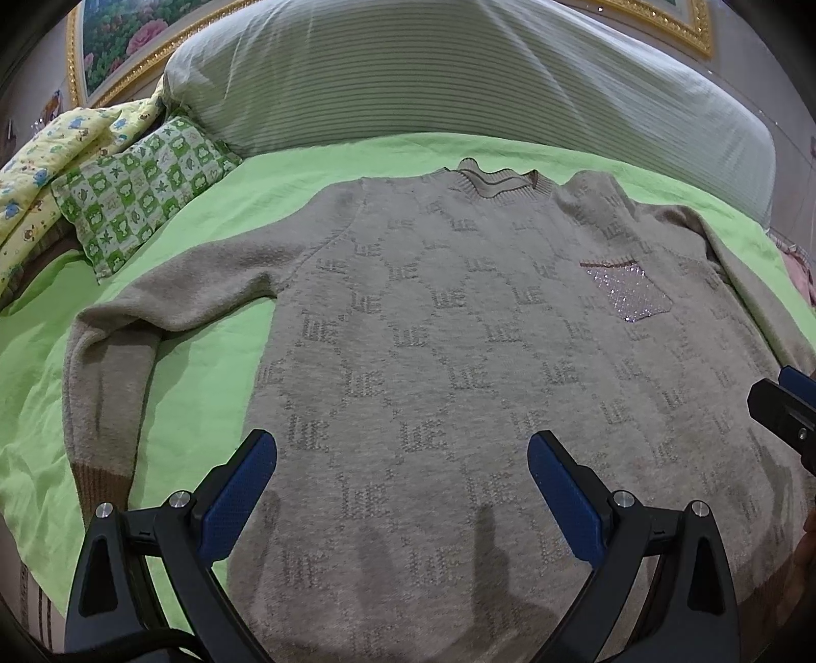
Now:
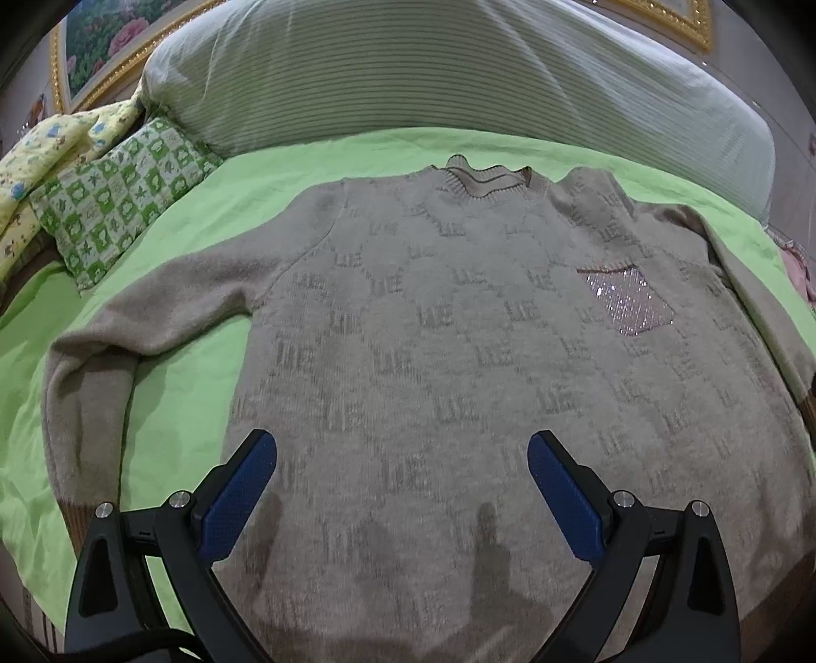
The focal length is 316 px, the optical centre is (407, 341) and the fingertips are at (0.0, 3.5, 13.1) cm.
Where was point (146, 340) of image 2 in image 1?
[171, 318]
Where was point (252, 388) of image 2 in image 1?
[278, 357]
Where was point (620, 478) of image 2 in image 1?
[624, 447]
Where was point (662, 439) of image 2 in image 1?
[662, 414]
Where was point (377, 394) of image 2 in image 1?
[396, 365]
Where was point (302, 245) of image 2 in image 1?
[324, 235]
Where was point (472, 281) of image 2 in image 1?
[482, 270]
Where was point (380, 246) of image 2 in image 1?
[398, 238]
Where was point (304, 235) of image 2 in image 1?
[326, 227]
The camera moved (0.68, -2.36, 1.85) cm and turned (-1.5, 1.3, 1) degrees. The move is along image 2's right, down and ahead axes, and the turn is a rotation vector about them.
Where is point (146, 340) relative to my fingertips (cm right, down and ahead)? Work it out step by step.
Same point in image 1: (171, 318)
Lens distortion: too large to triangulate
Depth: about 21.4 cm
Right of the camera: about -23.6 cm
Down from the camera: about 0.0 cm
From the fingertips = (right, down, depth) - fingertips = (-23.6, 0.0, 21.4) - (0.0, 3.5, 13.1) = (-23.6, -3.5, 8.3) cm
Would closing now pinch that exact spot? no
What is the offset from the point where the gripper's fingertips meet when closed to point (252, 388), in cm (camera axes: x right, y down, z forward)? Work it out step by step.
Same point in image 1: (278, 357)
Lens distortion: too large to triangulate
Depth: about 19.0 cm
Right of the camera: about -10.3 cm
Down from the camera: about 3.1 cm
From the fingertips = (right, down, depth) - fingertips = (-10.3, 3.1, 19.0) - (0.0, 3.5, 13.1) = (-10.3, -0.4, 5.9) cm
Would closing now pinch that exact spot? no
